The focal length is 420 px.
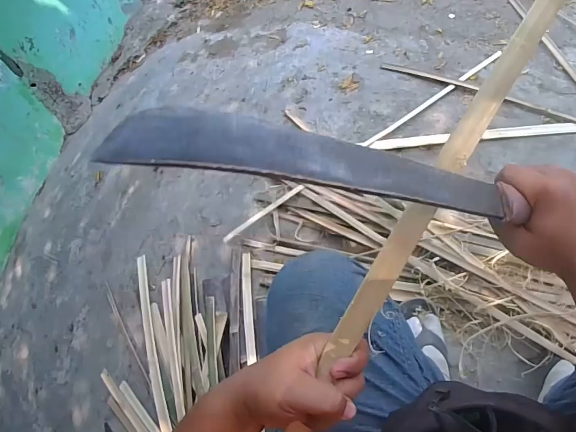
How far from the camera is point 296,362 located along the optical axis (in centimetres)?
31.7

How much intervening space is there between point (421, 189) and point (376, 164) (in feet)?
0.126

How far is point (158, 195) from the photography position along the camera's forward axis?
124.5 cm

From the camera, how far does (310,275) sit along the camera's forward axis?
49.4 cm

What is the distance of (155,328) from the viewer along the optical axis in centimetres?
99.7

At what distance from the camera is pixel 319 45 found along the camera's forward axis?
134.3 cm

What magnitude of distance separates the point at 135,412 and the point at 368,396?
702 millimetres

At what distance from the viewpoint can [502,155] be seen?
914 millimetres

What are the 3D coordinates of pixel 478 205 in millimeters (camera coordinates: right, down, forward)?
(141, -9, 289)

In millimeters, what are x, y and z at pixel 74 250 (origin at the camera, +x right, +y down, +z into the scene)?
(-722, 95, 1263)

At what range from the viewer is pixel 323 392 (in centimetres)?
29.6

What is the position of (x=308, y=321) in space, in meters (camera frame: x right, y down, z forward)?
(0.020, 0.115, 0.453)

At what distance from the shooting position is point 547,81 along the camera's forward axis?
3.129 feet

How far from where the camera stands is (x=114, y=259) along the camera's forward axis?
3.855 feet
